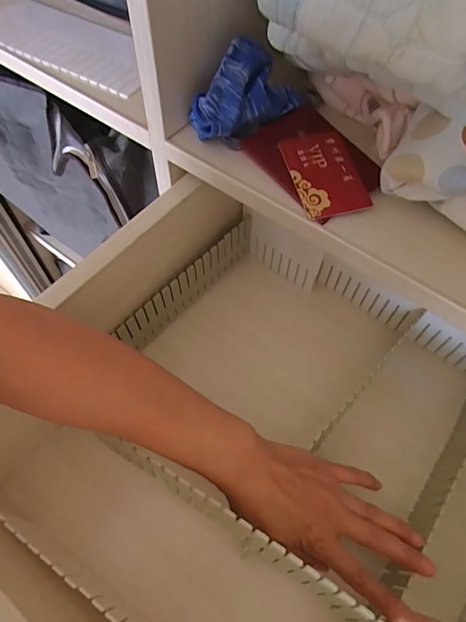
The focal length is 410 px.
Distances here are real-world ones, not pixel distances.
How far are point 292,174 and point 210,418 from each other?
0.673 ft

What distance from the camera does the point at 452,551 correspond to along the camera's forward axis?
39.0cm

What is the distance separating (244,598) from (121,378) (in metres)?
0.26

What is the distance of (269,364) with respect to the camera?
0.49 meters

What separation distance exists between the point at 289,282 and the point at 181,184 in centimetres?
22.1

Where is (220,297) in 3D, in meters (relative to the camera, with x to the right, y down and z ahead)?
(-0.016, -0.018, 0.524)

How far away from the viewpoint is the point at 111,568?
1.245 feet

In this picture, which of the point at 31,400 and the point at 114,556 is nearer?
the point at 31,400

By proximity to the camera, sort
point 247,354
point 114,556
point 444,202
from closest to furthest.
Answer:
point 444,202, point 114,556, point 247,354

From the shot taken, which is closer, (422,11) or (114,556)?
(422,11)

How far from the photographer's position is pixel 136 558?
0.38m

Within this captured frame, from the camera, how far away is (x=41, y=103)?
579 millimetres

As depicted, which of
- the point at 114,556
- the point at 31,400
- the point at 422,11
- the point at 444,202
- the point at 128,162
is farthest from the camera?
the point at 128,162

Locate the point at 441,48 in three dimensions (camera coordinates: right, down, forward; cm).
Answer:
(9.8, -12.3, 19.2)

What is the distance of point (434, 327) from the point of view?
45.7 cm

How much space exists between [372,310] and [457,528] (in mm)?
243

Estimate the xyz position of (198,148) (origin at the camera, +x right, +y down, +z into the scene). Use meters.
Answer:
(-0.032, -0.148, 0.372)

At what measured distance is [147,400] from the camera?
0.881ft

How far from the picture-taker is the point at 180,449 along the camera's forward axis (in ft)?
0.93

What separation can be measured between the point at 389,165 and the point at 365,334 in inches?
10.02

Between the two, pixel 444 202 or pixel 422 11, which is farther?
pixel 444 202

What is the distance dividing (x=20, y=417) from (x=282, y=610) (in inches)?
11.57

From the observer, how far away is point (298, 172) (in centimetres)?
33.9
